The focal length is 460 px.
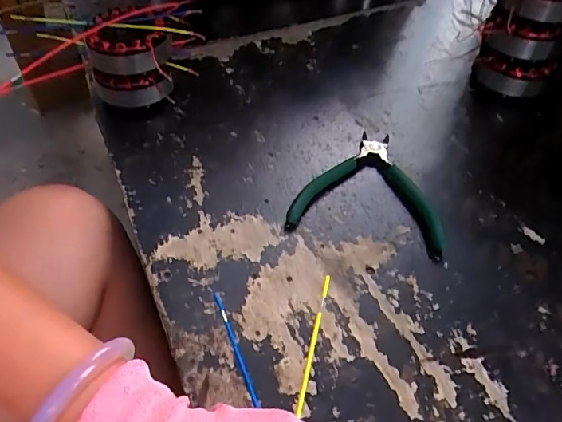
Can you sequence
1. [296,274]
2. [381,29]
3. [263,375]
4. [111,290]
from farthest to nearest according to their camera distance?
1. [381,29]
2. [111,290]
3. [296,274]
4. [263,375]

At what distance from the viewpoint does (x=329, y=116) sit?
514 mm

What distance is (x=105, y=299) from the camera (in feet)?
1.335

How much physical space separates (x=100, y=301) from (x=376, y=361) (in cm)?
24.5

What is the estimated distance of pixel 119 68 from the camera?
47.6cm

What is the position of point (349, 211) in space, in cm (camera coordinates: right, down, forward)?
(6.1, 0.0, 42.1)

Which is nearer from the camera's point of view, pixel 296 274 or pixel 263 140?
pixel 296 274

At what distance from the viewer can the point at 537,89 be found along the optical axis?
1.756 ft

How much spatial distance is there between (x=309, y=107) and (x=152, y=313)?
0.912 feet

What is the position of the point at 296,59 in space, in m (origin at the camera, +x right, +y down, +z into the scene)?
(0.019, -0.188, 0.579)

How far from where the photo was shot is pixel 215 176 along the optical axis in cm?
44.2

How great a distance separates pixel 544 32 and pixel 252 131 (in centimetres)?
32.1

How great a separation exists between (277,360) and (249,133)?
0.817 ft

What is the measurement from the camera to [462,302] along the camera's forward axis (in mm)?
363

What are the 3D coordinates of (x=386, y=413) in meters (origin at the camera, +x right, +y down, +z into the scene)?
(0.068, 0.131, 0.301)

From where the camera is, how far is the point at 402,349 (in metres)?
0.332

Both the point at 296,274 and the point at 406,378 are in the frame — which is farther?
the point at 296,274

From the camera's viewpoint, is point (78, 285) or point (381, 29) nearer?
point (78, 285)

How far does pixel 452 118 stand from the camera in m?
0.521

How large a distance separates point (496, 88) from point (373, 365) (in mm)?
372

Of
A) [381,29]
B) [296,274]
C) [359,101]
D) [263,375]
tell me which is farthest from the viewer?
[381,29]

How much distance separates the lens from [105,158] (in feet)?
4.278

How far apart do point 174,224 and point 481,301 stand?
0.256m
